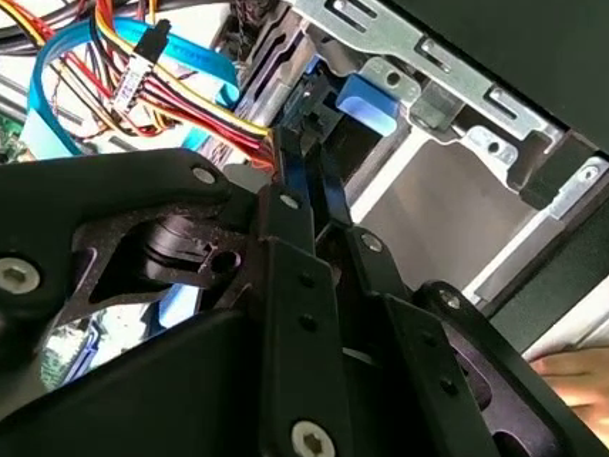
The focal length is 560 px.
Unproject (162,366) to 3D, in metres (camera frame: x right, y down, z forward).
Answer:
(-0.019, 0.018, 0.075)

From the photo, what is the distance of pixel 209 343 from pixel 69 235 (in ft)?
0.084

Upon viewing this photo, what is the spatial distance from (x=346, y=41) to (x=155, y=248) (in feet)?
0.217

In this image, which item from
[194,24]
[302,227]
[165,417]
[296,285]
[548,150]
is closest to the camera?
[165,417]

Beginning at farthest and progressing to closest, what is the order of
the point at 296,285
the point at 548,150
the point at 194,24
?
the point at 194,24
the point at 548,150
the point at 296,285

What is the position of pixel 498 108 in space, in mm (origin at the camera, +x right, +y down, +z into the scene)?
(48, -30, 144)

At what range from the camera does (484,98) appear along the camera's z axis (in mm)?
142

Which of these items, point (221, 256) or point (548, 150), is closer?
point (221, 256)

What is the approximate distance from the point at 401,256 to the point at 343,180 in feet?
0.320

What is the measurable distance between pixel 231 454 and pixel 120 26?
0.452 feet

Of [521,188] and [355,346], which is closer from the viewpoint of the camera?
[355,346]

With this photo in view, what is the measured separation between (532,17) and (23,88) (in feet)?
0.824

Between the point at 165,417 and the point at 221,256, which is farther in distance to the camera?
the point at 221,256

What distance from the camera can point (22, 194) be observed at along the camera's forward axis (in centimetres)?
8.0

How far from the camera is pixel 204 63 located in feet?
0.610

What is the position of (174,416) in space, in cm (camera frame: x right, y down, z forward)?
(-1.6, 2.3, 6.9)

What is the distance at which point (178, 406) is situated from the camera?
2.78 inches

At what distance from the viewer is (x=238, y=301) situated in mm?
98

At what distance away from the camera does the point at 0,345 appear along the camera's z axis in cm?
6.5

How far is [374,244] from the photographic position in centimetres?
12.8

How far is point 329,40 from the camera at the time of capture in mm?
159

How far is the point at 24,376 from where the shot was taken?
69 millimetres
